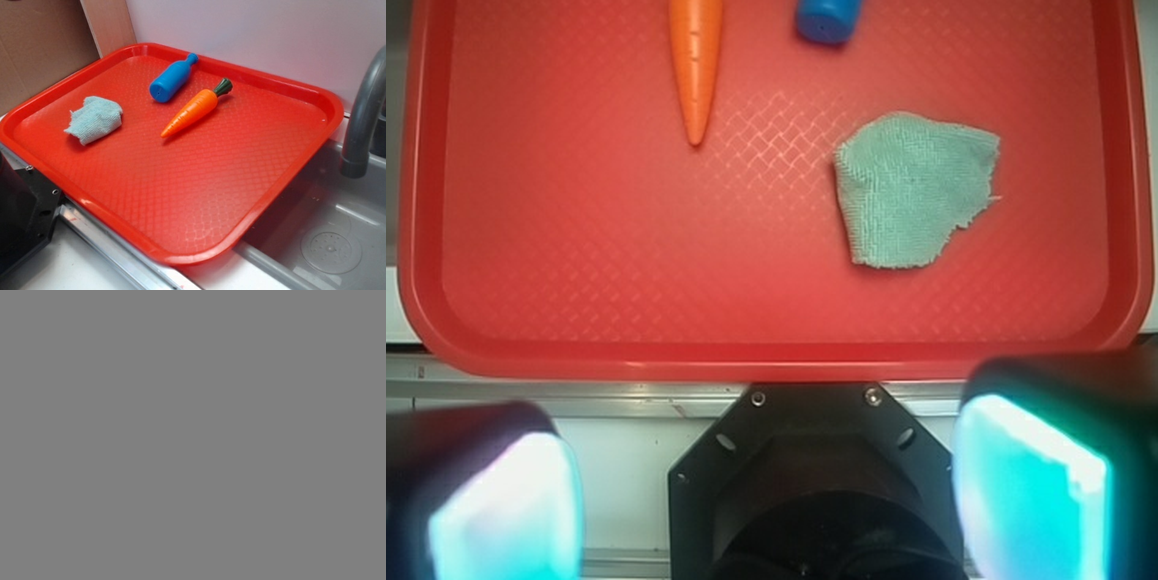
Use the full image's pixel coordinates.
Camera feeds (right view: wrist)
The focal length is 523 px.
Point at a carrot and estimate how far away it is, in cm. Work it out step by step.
Location: (694, 29)
Edges: (669, 26), (721, 26)
Size in pixels = 721 - 669 = 52 px
Real size ≈ 2.9 cm
Distance from the camera = focal length × real size / size in pixels = 523 × 2.9 / 52 = 29.2 cm
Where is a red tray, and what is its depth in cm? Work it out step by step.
Location: (609, 293)
Edges: (407, 122), (1141, 122)
Size in pixels = 1141 - 407 = 734 px
Real size ≈ 42.6 cm
Distance from the camera = focal length × real size / size in pixels = 523 × 42.6 / 734 = 30.4 cm
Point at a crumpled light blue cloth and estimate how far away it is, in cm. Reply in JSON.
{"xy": [910, 187], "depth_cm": 29.3}
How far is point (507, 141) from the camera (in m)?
0.296
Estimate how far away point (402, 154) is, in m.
0.279
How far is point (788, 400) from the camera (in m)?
0.284
